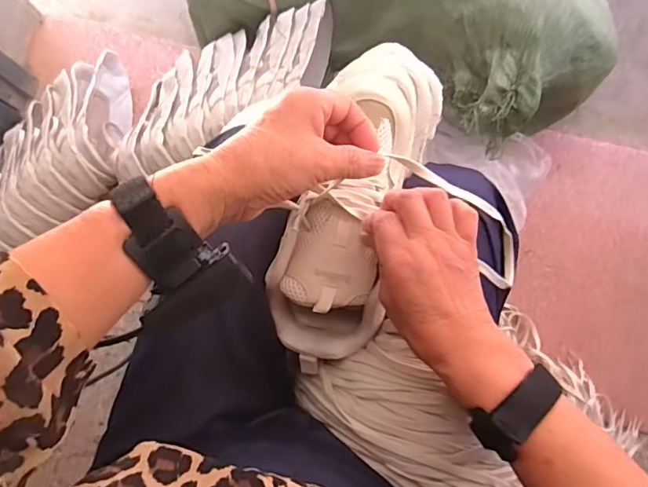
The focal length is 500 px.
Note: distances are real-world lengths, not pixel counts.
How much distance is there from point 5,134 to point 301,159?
75.8 centimetres

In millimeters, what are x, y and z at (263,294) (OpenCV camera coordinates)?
(-51, 43, 420)

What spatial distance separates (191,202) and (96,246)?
5.3cm

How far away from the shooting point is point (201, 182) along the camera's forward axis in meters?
0.277

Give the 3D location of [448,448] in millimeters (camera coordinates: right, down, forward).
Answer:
(95, 156, 384)

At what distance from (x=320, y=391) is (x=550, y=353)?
608 mm

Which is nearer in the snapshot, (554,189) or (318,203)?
(318,203)

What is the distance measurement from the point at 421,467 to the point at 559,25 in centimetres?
57.7

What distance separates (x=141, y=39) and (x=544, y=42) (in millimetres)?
728

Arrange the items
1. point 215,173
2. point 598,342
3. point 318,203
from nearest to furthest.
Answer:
point 215,173
point 318,203
point 598,342

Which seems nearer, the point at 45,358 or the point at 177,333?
the point at 45,358

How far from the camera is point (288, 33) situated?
0.836 m

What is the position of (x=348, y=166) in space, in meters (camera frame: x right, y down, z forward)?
(0.016, -0.049, 0.321)

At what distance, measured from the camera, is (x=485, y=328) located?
32.3 centimetres

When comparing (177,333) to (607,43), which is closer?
(177,333)

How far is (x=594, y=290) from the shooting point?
90.4cm

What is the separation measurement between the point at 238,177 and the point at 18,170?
2.193 ft

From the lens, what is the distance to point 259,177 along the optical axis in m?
0.288

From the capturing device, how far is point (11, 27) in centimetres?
89.9

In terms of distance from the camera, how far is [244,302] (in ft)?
1.342

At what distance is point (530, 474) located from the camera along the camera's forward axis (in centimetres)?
29.1

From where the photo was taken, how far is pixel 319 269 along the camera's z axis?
38.6 centimetres

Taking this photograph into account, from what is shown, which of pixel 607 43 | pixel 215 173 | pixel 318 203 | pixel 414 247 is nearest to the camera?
pixel 215 173
